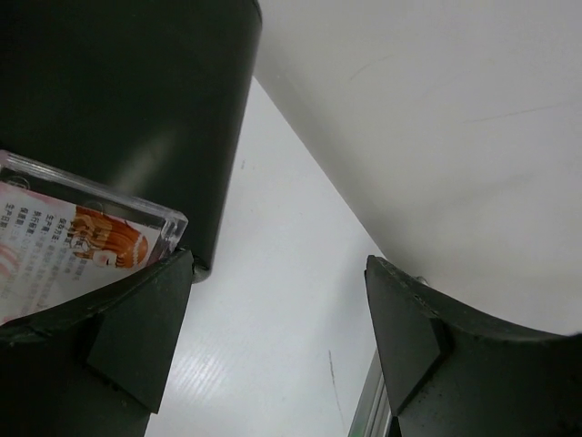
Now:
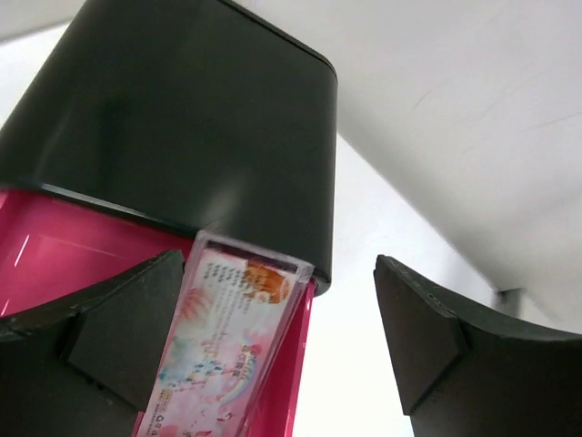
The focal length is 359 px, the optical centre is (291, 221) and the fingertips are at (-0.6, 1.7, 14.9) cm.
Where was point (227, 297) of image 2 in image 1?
[46, 256]
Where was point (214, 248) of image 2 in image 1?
[15, 182]
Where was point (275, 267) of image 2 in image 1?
[125, 217]
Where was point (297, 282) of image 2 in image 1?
[161, 240]
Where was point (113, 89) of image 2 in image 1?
out of view
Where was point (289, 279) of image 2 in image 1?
[148, 235]
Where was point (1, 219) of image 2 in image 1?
out of view
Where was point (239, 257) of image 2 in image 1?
[63, 199]
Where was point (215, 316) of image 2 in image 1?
[25, 283]
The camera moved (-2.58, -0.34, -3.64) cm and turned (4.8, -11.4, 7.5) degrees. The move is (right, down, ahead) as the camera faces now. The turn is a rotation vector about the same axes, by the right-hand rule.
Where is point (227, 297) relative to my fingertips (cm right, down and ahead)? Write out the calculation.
In image 1: (46, 256)
Lens distortion: small
Without the rotation = (46, 256) rotated by (-4.8, 11.4, -7.5) degrees = (144, 306)
Shift in x = 144 - 227 = -83 px
Pixels from centre = 144 - 291 = -147 px
Depth = (focal length * move right - pixels from centre * move ahead) / shift = (359 * (-2.58) - (-147) * (-3.64)) / (-83) = (-926.22 - 535.08) / (-83) = -1461.3 / (-83) = 17.6 cm
Right of the camera = (x - centre x) * depth / focal length = (227 - 291) * 17.6 / 359 = -3.1 cm
Down from the camera = (y - centre y) * depth / focal length = (297 - 221) * 17.6 / 359 = 3.7 cm
From the fingertips = (right, down, depth) - fingertips = (-3.1, 3.7, 17.6) - (-0.6, 1.7, 14.9) = (-2.5, 2.0, 2.7) cm
Between the fingers? no
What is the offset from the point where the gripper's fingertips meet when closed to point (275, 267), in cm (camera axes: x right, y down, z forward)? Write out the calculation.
In image 1: (125, 217)
Lens distortion: small
Without the rotation = (125, 217) rotated by (-4.8, 11.4, -7.5) degrees = (207, 262)
Shift in x = 207 - 275 = -68 px
Pixels from centre = 207 - 291 = -84 px
Depth = (focal length * move right - pixels from centre * move ahead) / shift = (359 * (-2.58) - (-84) * (-3.64)) / (-68) = (-926.22 - 305.76) / (-68) = -1231.98 / (-68) = 18.1 cm
Right of the camera = (x - centre x) * depth / focal length = (275 - 291) * 18.1 / 359 = -0.8 cm
Down from the camera = (y - centre y) * depth / focal length = (267 - 221) * 18.1 / 359 = 2.3 cm
From the fingertips = (right, down, depth) - fingertips = (-0.8, 2.3, 18.1) - (-0.6, 1.7, 14.9) = (-0.2, 0.6, 3.2) cm
Between the fingers? no
